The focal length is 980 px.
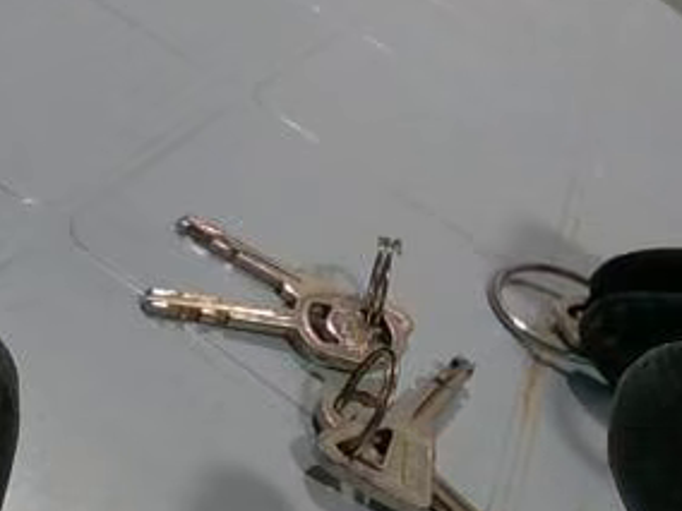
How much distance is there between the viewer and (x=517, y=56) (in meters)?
0.468

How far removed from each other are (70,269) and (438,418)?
0.083 metres

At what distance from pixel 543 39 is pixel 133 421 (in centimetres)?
39.8

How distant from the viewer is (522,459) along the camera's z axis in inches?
8.30

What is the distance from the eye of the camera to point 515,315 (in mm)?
258

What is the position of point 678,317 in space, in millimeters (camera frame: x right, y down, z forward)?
(78, 15, 231)

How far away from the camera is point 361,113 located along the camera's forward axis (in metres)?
0.329

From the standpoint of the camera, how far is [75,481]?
0.153 meters

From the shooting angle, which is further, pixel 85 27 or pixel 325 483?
pixel 85 27

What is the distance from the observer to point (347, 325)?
21.5 cm

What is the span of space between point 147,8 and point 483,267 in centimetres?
15.0

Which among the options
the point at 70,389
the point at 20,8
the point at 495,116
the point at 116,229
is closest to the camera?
the point at 70,389

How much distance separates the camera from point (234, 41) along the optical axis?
1.103 ft

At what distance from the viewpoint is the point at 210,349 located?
196mm

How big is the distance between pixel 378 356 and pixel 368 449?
0.086 feet

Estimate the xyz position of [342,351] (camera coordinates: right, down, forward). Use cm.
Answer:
(0.0, 2.1, 20.7)

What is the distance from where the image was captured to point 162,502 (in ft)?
0.517

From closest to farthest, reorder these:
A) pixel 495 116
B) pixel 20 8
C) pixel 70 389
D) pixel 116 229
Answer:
pixel 70 389
pixel 116 229
pixel 20 8
pixel 495 116

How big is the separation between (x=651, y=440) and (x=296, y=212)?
0.164 meters

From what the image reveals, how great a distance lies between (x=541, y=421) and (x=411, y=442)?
48mm

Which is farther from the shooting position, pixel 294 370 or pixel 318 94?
pixel 318 94

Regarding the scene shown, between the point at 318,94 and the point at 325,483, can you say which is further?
the point at 318,94

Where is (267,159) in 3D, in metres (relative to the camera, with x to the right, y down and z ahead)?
(-0.021, -0.027, 0.274)
